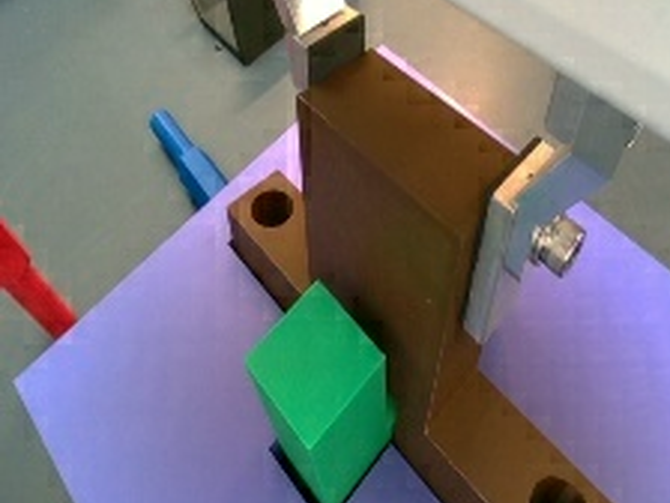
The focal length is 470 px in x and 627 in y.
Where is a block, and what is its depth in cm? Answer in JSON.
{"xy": [321, 381], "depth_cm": 13.7}
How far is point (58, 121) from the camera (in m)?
0.343
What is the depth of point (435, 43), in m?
0.362
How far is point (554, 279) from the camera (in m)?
0.212
